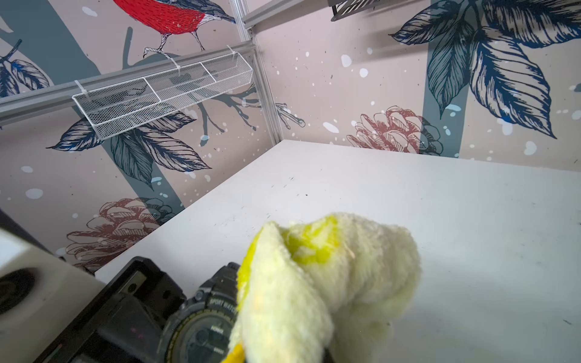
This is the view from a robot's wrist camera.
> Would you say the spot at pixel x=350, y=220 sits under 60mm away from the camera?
No
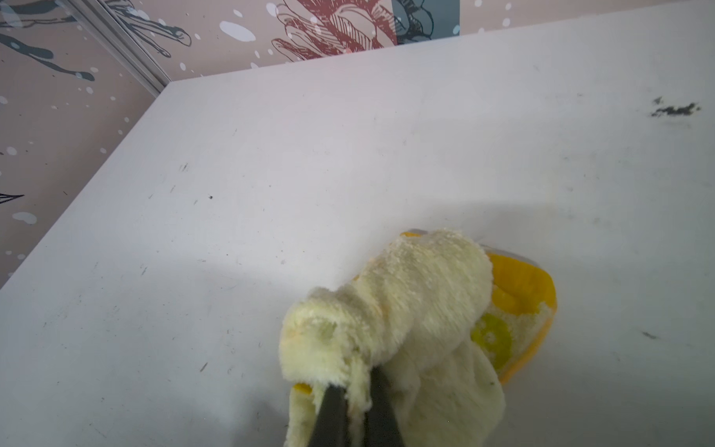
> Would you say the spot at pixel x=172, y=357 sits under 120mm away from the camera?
No
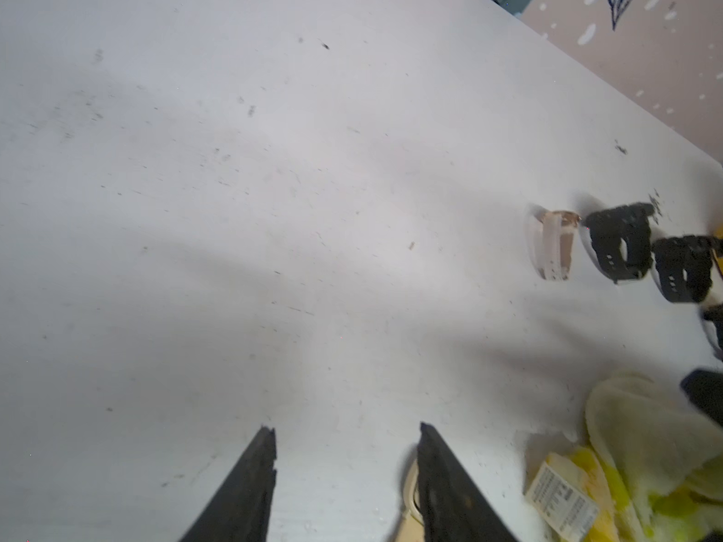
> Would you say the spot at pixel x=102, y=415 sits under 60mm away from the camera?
No
